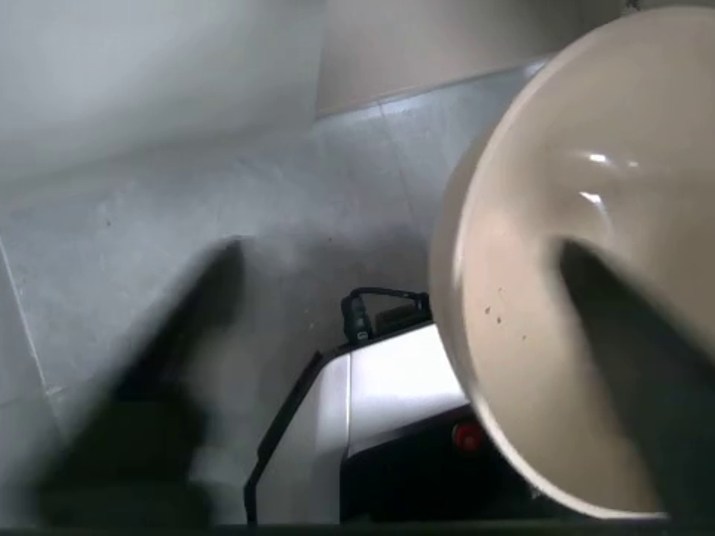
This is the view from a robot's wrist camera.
Query: how far away is the spot at pixel (542, 198) from the bowl at (668, 177)
(in centimeters) Roughly is fine. Don't use digits.
Result: five centimetres
Query: what depth is the bowl at (668, 177) at
(in centimeters) Roughly is fine. Don't use digits.
Result: seventeen centimetres
Query: Length of the straight line joining the spot at pixel (227, 396) and the spot at pixel (6, 474)? (in centimeters) Roughly is fine. Don't use digits.
Result: twenty-six centimetres
Query: Compare the depth of the spot at pixel (227, 396) and the spot at pixel (542, 198); which is closer to the camera?
Result: the spot at pixel (542, 198)
Query: Check whether the distance from the camera to the spot at pixel (58, 404) exceeds 200 centimetres.
Result: no
Query: What's the 3D distance the spot at pixel (669, 192) to the spot at pixel (58, 404)? (in centimeters) Roughly is fine. Don't use digits.
Result: seventy-three centimetres
